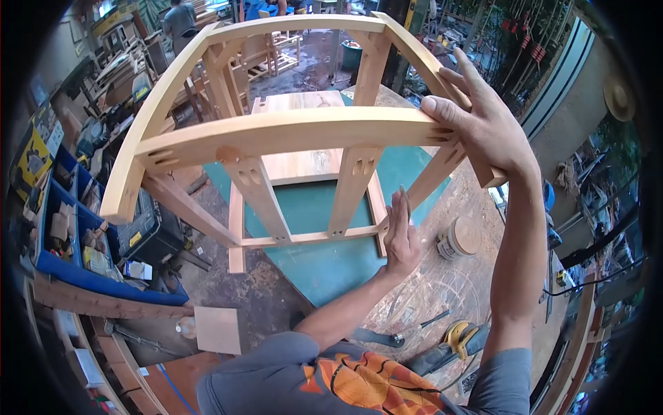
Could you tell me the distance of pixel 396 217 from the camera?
0.389 metres

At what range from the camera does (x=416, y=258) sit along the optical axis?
14.69 inches

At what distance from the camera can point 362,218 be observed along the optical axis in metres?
0.626

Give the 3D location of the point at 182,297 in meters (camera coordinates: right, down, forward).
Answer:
(-1.043, 0.658, 1.106)

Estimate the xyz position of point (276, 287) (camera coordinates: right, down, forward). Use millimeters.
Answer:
(-368, 557, 1310)

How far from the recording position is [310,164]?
0.589m

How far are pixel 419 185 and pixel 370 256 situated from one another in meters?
0.306

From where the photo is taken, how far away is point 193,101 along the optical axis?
1.805 m

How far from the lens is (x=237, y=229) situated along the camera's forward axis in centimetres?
53.8

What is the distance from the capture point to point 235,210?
551 millimetres

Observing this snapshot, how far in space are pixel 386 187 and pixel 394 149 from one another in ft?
0.431

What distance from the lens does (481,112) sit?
156mm

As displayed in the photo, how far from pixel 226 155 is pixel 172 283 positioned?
1543mm

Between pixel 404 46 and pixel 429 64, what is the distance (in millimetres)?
78

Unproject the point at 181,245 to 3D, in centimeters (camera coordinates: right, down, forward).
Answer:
(-86.0, 24.2, 98.7)

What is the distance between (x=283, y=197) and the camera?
0.588 m

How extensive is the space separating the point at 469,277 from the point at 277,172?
71.5 centimetres

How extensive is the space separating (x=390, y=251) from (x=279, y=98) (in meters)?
0.746
